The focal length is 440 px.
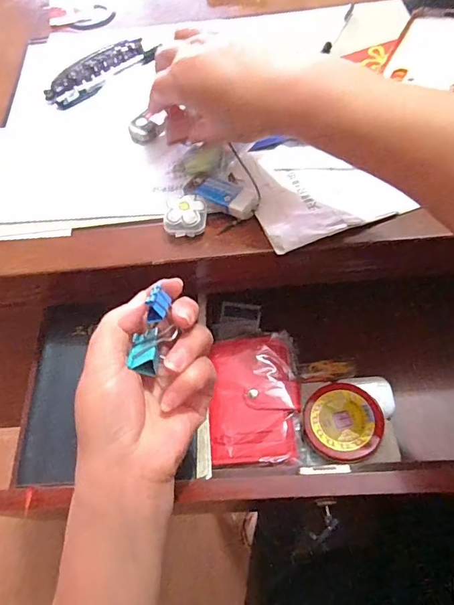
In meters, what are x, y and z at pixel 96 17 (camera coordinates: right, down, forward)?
(-0.167, -0.365, 0.560)

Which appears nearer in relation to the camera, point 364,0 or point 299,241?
point 299,241

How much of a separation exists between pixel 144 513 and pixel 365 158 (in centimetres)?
25.1

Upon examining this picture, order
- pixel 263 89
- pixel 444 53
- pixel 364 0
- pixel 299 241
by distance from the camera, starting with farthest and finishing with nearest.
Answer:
1. pixel 364 0
2. pixel 444 53
3. pixel 299 241
4. pixel 263 89

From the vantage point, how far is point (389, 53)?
1.514ft

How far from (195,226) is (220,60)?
0.12 metres

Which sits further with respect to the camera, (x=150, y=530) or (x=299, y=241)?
(x=299, y=241)

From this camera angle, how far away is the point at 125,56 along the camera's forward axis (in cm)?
48.7

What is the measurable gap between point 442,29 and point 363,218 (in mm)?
279

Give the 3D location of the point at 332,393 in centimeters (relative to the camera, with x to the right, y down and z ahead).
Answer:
(10.3, 8.9, 42.6)

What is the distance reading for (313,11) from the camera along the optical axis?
510 mm

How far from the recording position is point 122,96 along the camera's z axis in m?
0.46

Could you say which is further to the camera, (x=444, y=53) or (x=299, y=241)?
(x=444, y=53)

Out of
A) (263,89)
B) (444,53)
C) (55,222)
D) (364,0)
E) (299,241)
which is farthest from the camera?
(364,0)

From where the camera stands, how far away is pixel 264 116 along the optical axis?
0.963 ft

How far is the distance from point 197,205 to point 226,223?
29 mm

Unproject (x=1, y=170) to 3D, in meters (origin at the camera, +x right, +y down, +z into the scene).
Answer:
(-0.215, -0.125, 0.417)

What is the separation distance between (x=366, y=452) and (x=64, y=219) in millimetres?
340

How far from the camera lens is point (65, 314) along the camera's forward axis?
16.66 inches

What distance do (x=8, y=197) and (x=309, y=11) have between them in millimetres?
400

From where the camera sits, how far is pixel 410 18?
485mm

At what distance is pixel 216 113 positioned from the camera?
1.043ft

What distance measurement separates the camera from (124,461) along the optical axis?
0.25m
